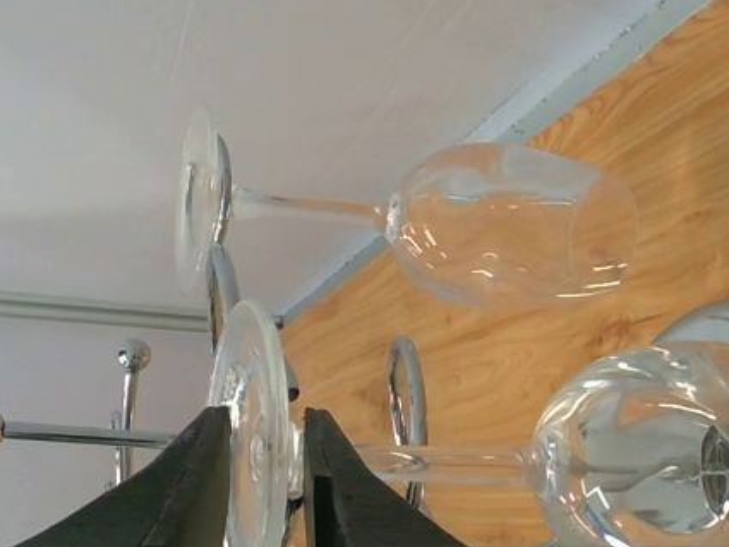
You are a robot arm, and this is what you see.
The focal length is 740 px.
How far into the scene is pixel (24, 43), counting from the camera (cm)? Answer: Roughly 45.7 cm.
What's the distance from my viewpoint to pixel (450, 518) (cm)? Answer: It's roughly 55.7 cm from the lens.
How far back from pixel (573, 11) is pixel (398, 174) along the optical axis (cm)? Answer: Pixel (398, 174) is 20.3 cm farther back.
